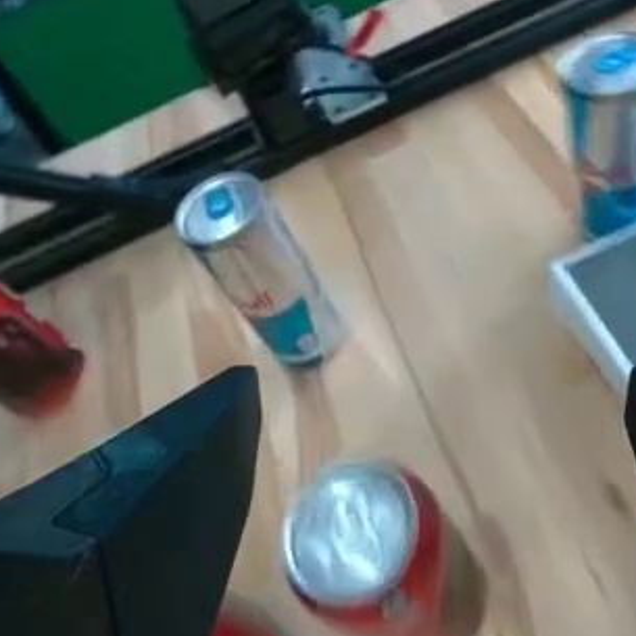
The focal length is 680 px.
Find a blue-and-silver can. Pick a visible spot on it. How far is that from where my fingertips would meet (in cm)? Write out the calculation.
Where the fingertips would meet: at (464, 404), depth ≈ 10.9 cm
Blue-and-silver can: at (612, 69), depth ≈ 34.6 cm
Forward = object depth − fingertip depth = 34.6 − 10.9 = 23.7 cm
Right of the fingertips ≈ 9.9 cm
Down from the fingertips ≈ -13.0 cm
Distance = √(forward² + right² + down²) = √(23.7² + 9.9² + (-13.0)²) = 28.8 cm
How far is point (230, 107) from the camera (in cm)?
67.5
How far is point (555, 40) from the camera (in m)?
0.583
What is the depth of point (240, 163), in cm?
58.3
